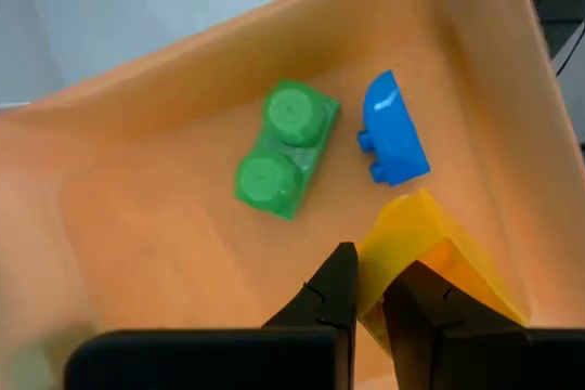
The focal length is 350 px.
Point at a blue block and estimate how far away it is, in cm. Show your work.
Pixel: (394, 129)
Endpoints: (368, 87), (404, 181)
Size in the image = sqrt((404 - 368)^2 + (181 - 87)^2) = 101 px
True size ≈ 4.5 cm
Distance = focal length * true size / size in the image = 350 * 4.5 / 101 = 15.6 cm
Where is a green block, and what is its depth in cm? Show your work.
Pixel: (285, 153)
Endpoints: (261, 209), (310, 86)
Size in the image = sqrt((310 - 261)^2 + (209 - 86)^2) = 132 px
True size ≈ 5.8 cm
Distance = focal length * true size / size in the image = 350 * 5.8 / 132 = 15.4 cm
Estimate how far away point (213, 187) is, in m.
0.195
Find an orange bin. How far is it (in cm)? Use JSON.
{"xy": [147, 249], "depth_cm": 20.0}
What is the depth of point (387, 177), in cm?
15.8
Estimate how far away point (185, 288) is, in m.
0.199
